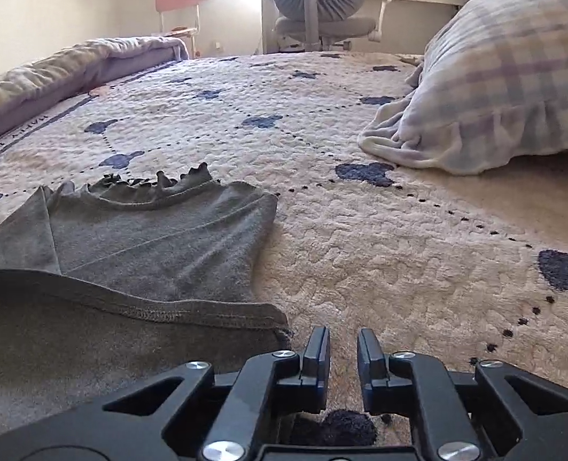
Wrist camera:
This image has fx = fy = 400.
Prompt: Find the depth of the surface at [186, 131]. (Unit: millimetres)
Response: 576 millimetres

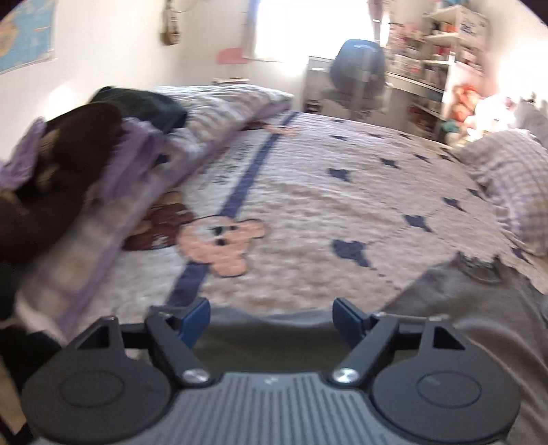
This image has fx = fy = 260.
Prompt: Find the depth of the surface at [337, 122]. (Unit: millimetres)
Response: 991 millimetres

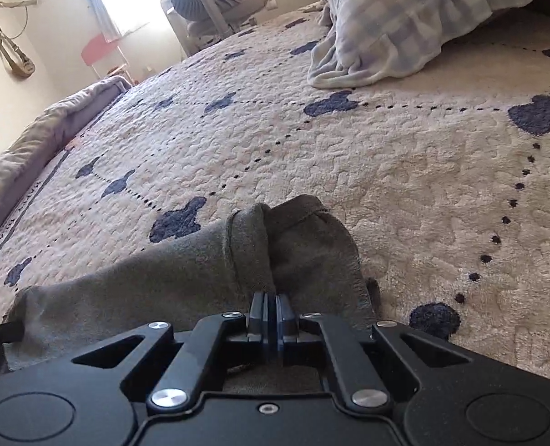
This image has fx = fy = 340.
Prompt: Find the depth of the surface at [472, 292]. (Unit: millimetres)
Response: 149 millimetres

